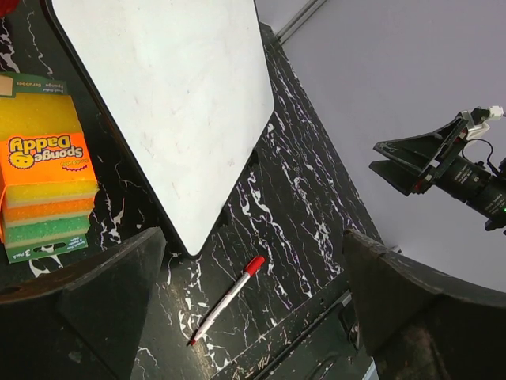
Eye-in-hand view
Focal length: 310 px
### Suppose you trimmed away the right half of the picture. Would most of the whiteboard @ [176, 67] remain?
yes

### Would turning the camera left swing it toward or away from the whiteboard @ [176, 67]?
toward

